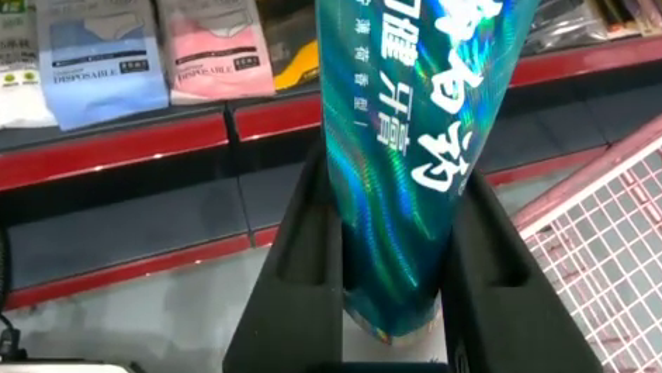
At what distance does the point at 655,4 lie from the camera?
2.343ft

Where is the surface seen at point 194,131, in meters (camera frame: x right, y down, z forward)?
(-0.168, -0.066, 0.558)

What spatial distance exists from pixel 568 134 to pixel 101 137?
101.8 centimetres

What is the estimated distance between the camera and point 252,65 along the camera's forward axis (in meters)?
0.54

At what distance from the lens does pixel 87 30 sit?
0.52m

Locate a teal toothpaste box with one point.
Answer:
(426, 78)

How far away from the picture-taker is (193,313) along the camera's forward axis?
0.90 metres

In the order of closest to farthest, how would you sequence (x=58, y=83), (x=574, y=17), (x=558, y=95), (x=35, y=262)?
1. (x=58, y=83)
2. (x=574, y=17)
3. (x=35, y=262)
4. (x=558, y=95)

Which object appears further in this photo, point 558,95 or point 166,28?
point 558,95

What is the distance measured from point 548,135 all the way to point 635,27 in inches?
16.55

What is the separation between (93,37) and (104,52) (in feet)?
0.09

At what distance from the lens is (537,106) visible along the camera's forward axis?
109.6 cm

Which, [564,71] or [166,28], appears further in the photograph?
[564,71]

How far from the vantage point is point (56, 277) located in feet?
2.78

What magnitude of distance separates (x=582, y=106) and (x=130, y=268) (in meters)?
1.10

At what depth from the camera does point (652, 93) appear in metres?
1.18

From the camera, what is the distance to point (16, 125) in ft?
1.67

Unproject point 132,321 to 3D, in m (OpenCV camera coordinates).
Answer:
(-0.378, 0.256, 0.887)
